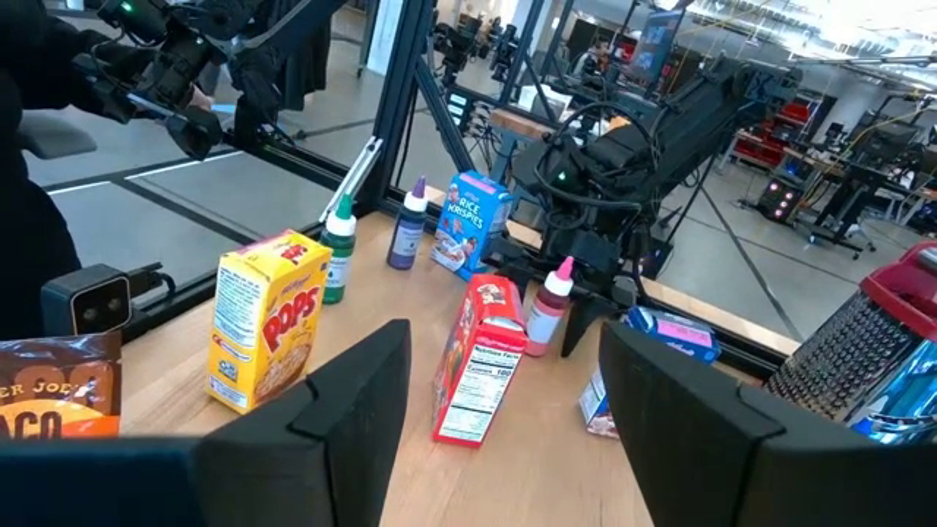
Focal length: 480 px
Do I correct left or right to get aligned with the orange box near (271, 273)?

Left, no doubt.

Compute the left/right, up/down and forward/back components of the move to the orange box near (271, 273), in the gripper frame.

Move 13.7 cm left, 6.0 cm down and 18.8 cm forward.

